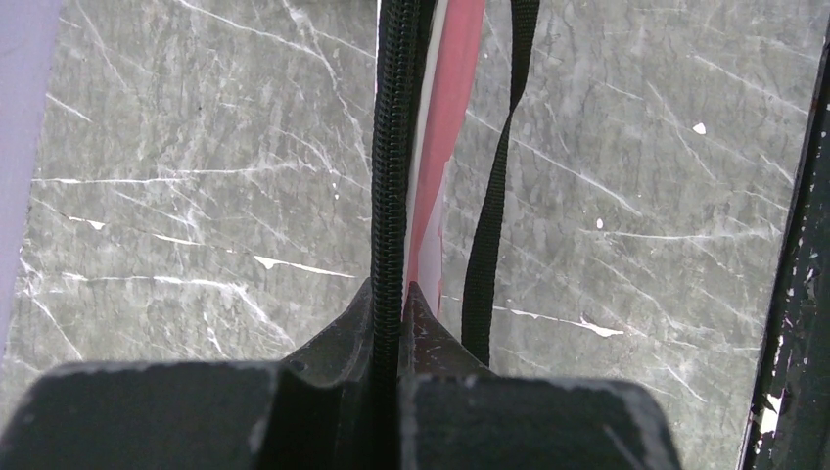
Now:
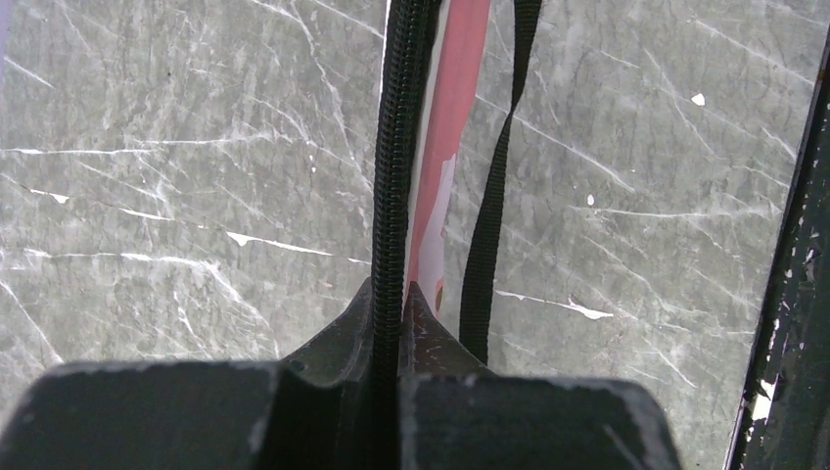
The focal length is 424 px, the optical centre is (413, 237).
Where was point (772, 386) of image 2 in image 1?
[778, 400]
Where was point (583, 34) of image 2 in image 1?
[589, 69]
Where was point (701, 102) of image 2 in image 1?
[702, 131]
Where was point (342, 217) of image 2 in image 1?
[363, 242]
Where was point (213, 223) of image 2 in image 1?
[241, 248]
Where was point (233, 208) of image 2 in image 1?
[260, 233]
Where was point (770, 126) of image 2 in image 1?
[768, 153]
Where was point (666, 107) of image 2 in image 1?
[668, 135]
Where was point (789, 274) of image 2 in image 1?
[791, 293]
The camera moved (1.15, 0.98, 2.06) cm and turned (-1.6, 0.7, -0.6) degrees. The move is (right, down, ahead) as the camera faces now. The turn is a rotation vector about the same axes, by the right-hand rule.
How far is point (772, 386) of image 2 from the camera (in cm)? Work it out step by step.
Same point in image 1: (778, 400)
Lens distortion: small
Corrected for the turn = (778, 400) rotated by (1.6, -0.7, 0.6) degrees = (764, 389)
Shift in x = 764 - 772 = -8 px, too small to triangulate
Estimated depth ~ 30.6 cm
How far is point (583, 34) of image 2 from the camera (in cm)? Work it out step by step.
Same point in image 1: (589, 69)
Lens distortion: small
Corrected for the turn = (589, 69) rotated by (1.6, -0.7, 0.6) degrees = (587, 58)
Shift in y = 58 - 34 = 24 px
Pixels from centre = 58 - 237 = -179 px
Depth = (focal length * move down - pixels from centre * move ahead) / shift = (424 * 0.98 - (-179) * 2.06) / 24 = (415.52 - (-368.74)) / 24 = 784.26 / 24 = 32.7 cm
